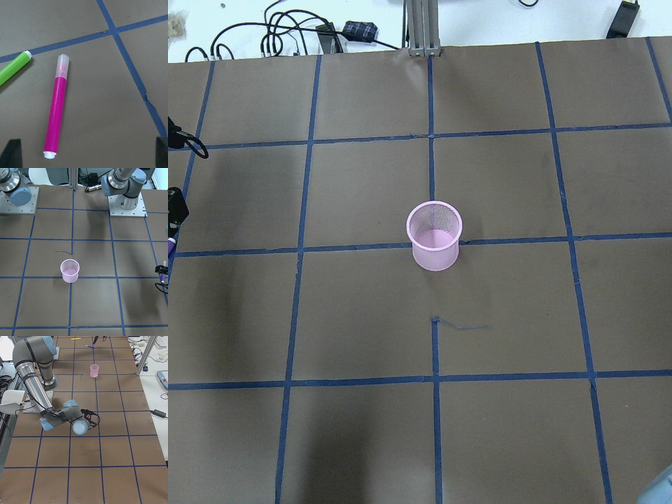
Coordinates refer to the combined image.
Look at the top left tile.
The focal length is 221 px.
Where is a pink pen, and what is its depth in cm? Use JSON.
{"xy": [55, 107], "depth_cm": 27.4}
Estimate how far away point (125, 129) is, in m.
0.269
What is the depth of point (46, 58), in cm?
32.0
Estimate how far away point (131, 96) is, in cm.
28.9
